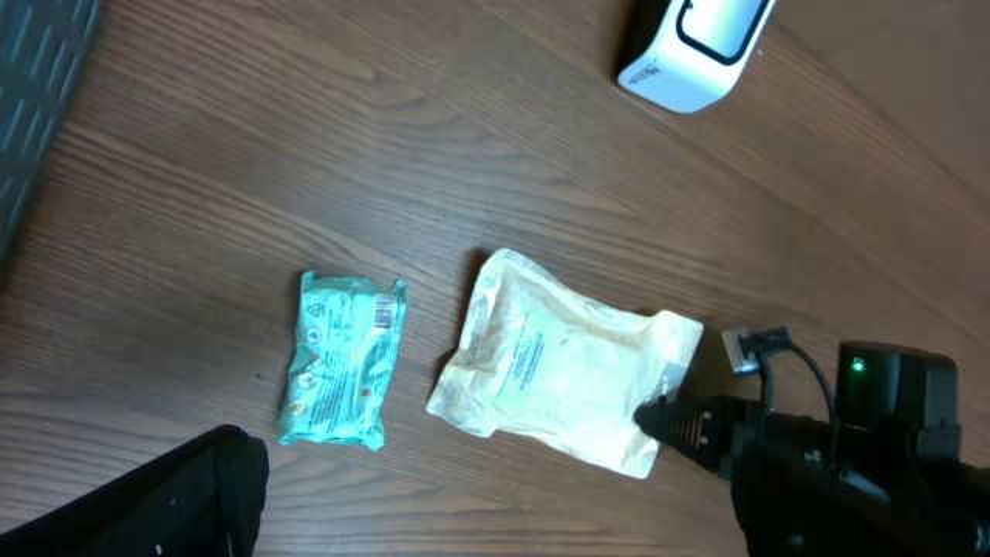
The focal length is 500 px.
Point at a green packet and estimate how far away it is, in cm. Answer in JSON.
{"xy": [348, 330], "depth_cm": 35.5}
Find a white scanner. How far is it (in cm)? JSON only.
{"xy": [692, 36], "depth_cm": 39.6}
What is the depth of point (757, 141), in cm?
51.7
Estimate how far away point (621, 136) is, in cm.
45.5
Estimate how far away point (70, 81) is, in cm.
27.2
